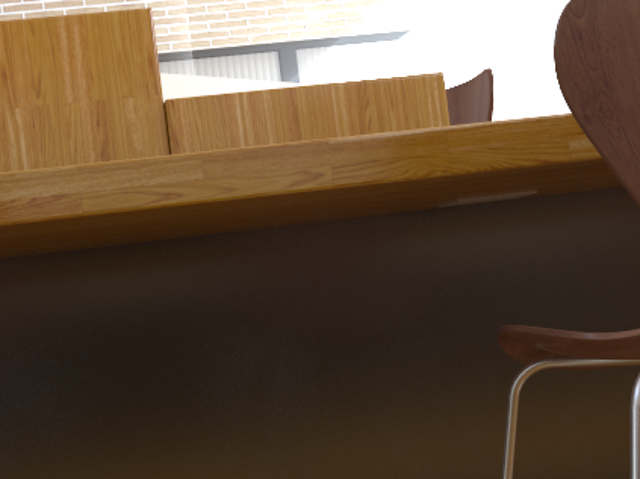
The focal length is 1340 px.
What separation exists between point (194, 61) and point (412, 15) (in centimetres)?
117

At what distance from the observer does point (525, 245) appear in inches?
83.6

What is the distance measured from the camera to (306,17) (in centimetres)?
698

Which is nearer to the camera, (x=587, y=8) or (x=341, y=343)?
(x=587, y=8)

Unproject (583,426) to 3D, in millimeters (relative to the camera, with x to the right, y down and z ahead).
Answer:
(413, 296, 2129)

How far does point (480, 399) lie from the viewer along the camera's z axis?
2094mm

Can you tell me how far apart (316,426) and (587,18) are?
1014 mm

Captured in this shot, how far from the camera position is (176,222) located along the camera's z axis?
5.15 ft

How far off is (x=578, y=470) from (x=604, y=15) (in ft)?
3.67

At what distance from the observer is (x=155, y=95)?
224cm

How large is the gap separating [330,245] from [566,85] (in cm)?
92

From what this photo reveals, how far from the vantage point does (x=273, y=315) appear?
2.03m

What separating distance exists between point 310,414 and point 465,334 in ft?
0.89

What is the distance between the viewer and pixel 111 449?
6.43ft

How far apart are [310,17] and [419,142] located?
18.9ft

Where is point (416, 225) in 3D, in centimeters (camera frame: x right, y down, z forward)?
(15, -2, 209)

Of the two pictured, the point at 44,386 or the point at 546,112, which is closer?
the point at 44,386

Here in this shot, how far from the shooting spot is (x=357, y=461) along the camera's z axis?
2.05 meters

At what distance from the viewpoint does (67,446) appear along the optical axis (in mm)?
1947

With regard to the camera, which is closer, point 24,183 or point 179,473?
point 24,183

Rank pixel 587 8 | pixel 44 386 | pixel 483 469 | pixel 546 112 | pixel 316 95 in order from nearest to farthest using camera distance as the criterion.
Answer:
pixel 587 8, pixel 44 386, pixel 483 469, pixel 316 95, pixel 546 112

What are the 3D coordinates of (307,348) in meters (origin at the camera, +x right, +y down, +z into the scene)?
(-0.02, 0.17, 2.04)

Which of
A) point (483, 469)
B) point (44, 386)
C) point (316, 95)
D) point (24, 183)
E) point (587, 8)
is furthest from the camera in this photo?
point (316, 95)
